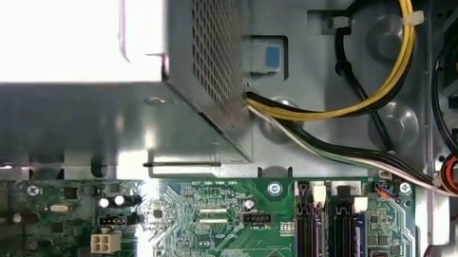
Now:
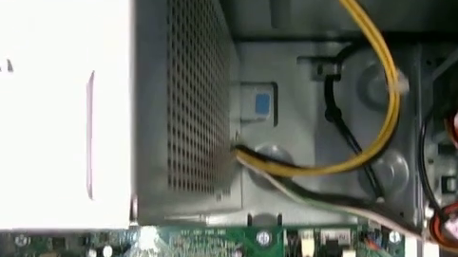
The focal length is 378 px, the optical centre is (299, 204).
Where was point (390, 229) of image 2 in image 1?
[400, 179]
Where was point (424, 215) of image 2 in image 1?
[434, 169]
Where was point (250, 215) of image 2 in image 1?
[260, 168]
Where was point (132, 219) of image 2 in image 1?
[164, 77]
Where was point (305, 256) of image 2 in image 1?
[317, 203]
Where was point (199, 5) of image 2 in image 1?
out of view
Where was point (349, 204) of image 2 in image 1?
[360, 155]
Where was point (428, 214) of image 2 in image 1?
[438, 168]
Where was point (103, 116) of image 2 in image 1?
out of view
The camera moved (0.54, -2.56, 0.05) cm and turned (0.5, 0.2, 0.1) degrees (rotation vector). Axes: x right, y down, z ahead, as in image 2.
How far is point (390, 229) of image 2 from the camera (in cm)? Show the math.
In image 1: (400, 179)
Lens distortion: small
Corrected for the turn = (400, 179) rotated by (-0.5, -0.2, -0.1) degrees = (398, 182)
Shift in y = 182 − 229 = -47 px
Pixels from centre = 182 − 204 = -22 px
Depth = (focal length × move down − pixels from centre × move ahead) ÷ shift = (378 × (-2.56) − (-22) × 0.05) ÷ (-47) = (-967.68 − (-1.1)) ÷ (-47) = -966.58 ÷ (-47) = 20.6 cm
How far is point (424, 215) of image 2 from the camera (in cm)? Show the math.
In image 1: (434, 169)
Lens distortion: small
Corrected for the turn = (434, 169) rotated by (-0.5, -0.2, -0.1) degrees = (432, 172)
Shift in y = 172 − 215 = -43 px
Pixels from centre = 172 − 204 = -32 px
Depth = (focal length × move down − pixels from centre × move ahead) ÷ shift = (378 × (-2.56) − (-32) × 0.05) ÷ (-43) = (-967.68 − (-1.6)) ÷ (-43) = -966.08 ÷ (-43) = 22.5 cm
